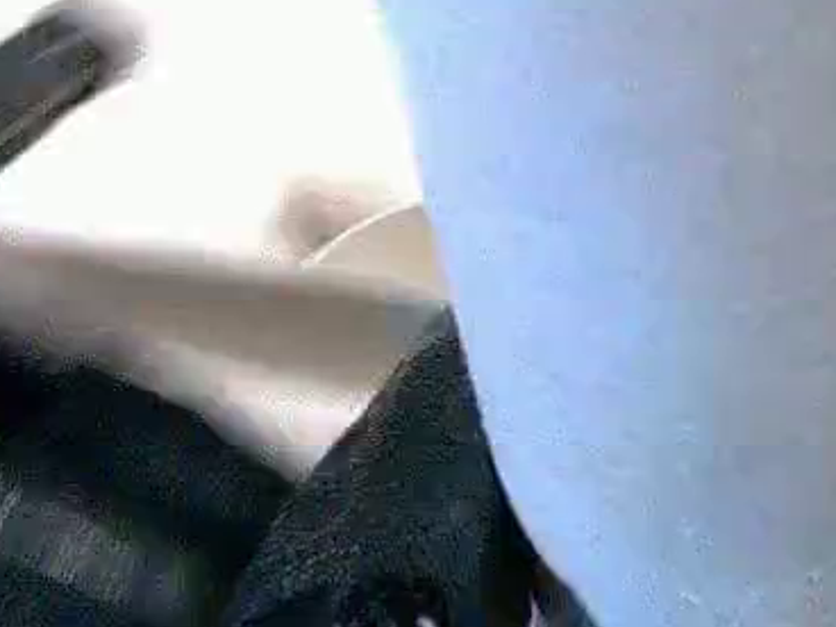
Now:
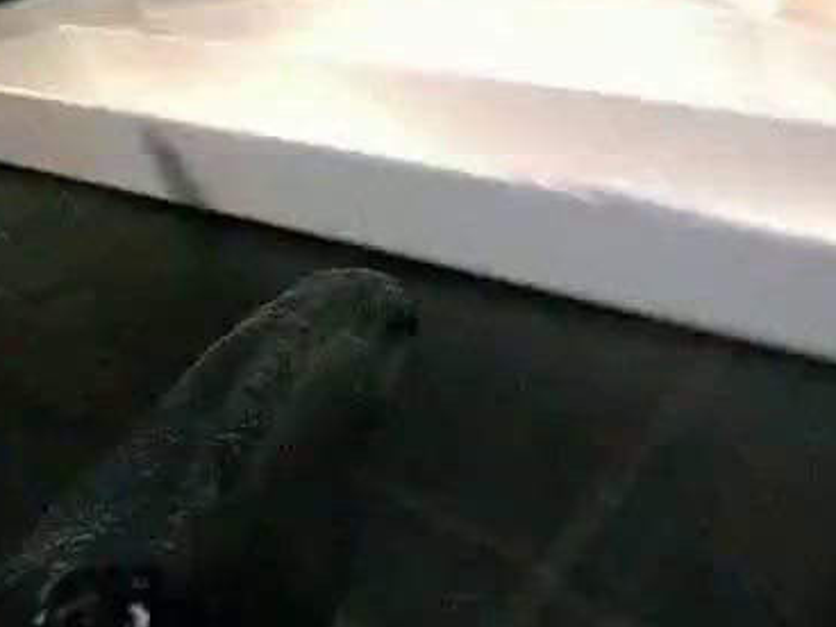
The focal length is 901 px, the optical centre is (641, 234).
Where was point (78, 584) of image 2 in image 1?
on the gripper
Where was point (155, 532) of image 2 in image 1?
on the gripper
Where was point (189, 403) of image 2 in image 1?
on the gripper
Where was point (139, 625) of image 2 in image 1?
on the gripper
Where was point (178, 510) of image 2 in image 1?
on the gripper
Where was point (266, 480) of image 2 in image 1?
on the gripper
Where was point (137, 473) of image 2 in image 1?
on the gripper
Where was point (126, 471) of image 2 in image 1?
on the gripper
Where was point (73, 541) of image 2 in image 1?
on the gripper
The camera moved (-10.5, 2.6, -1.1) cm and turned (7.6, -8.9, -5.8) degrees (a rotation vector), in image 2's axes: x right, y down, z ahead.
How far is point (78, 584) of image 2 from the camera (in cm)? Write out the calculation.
Same point in image 1: it moves with the camera, so can't triangulate
Depth by eye: about 6.0 cm
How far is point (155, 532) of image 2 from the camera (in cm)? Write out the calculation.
Same point in image 1: it moves with the camera, so can't triangulate
Depth by eye: about 6.5 cm
